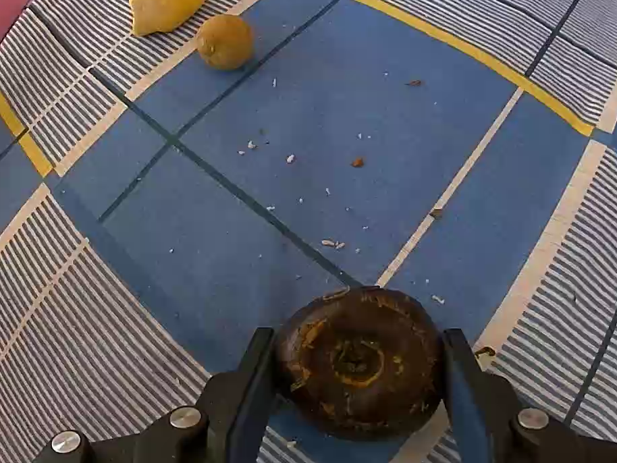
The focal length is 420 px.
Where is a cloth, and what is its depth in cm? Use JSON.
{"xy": [597, 175], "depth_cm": 14.3}
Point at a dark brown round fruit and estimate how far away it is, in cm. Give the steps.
Position in the image: (360, 367)
Opposite edges: (278, 374), (442, 353)
Span in the image = √((442 − 278)² + (374 − 353)²) = 165 px
Actual span ≈ 4.4 cm
Depth = focal length × actual span ÷ span in the image = 420 × 4.4 ÷ 165 = 11.2 cm
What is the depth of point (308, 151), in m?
0.147
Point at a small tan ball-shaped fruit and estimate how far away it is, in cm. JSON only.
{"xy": [222, 41], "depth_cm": 14.6}
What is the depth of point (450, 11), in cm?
17.4
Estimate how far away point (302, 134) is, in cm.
14.9
